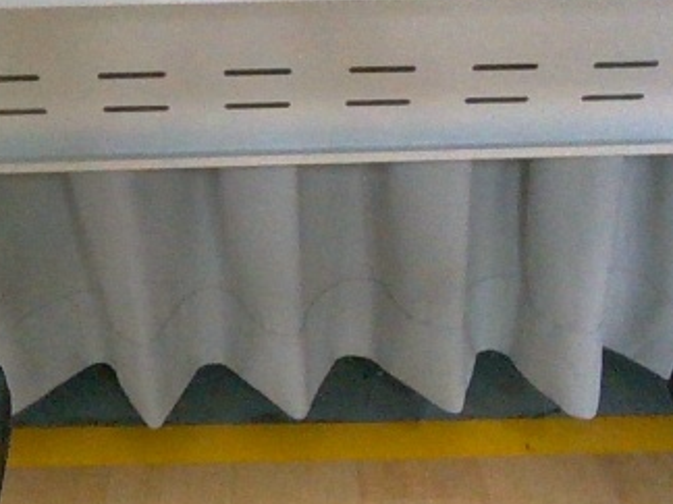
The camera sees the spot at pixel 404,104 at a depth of 0.667 m.
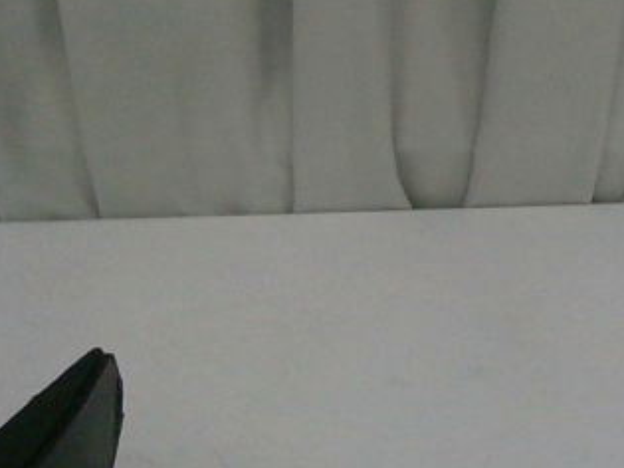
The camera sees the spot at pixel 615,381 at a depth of 0.461 m.
